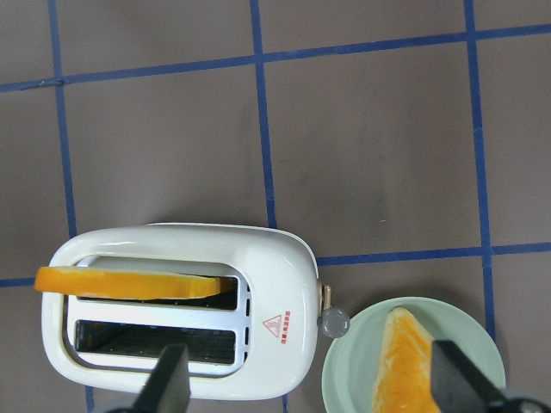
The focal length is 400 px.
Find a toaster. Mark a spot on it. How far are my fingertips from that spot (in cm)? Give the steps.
Where the fingertips would meet: pixel (306, 350), depth ≈ 16.0 cm
Toaster: pixel (250, 335), depth ≈ 31.0 cm
Ahead = object depth - fingertip depth = 31.0 - 16.0 = 15.0 cm
Right of the fingertips ≈ -3.3 cm
Down from the fingertips ≈ 4.3 cm
Distance = sqrt(ahead^2 + right^2 + down^2) = sqrt(15.0^2 + (-3.3)^2 + 4.3^2) = 15.9 cm
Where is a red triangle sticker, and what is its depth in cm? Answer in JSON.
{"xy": [272, 323], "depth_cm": 30.5}
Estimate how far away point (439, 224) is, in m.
0.455
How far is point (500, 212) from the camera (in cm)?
44.9
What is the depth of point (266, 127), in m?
0.466
